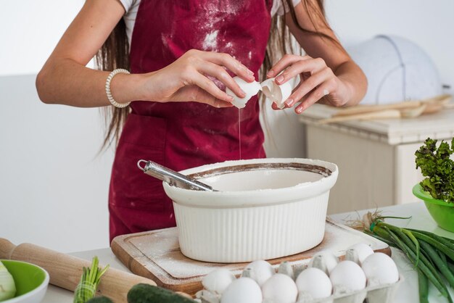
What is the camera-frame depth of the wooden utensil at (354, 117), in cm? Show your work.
Edges: (319, 120), (400, 114)
True size across the view ≈ 23.0 cm
Size in pixels = √((400 − 319)² + (120 − 114)²) = 81 px
Focal length ≈ 940 px
Distance from the camera = focal length × true size / size in pixels = 940 × 23.0 / 81 = 266.9 cm
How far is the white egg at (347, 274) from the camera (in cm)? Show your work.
Edges: (329, 276), (365, 276)
True size across the view ≈ 4.2 cm
Size in pixels = 365 − 329 = 36 px
Distance from the camera = focal length × true size / size in pixels = 940 × 4.2 / 36 = 109.7 cm
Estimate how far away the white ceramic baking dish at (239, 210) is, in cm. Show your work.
Edges: (162, 186), (338, 174)
True size across the view ≈ 23.6 cm
Size in pixels = √((338 − 162)² + (186 − 174)²) = 176 px
Distance from the camera = focal length × true size / size in pixels = 940 × 23.6 / 176 = 126.0 cm
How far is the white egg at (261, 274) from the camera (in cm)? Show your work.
Edges: (249, 263), (266, 280)
True size across the view ≈ 2.9 cm
Size in pixels = √((266 − 249)² + (280 − 263)²) = 24 px
Distance from the camera = focal length × true size / size in pixels = 940 × 2.9 / 24 = 113.6 cm
